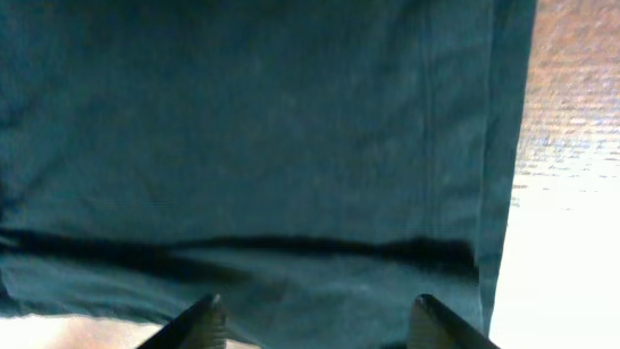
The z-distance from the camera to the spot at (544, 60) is 135 millimeters.
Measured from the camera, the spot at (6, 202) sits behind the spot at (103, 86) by 67 millimeters.
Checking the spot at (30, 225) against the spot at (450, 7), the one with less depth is the spot at (450, 7).
